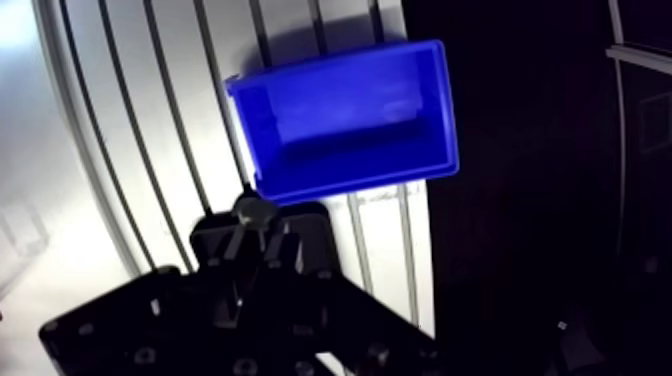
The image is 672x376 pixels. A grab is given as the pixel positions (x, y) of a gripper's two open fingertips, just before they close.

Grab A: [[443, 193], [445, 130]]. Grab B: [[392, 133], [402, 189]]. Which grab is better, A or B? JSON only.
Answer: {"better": "B", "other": "finger_hits_object"}

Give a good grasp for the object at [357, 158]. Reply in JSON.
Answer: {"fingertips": [[328, 24], [334, 94]]}

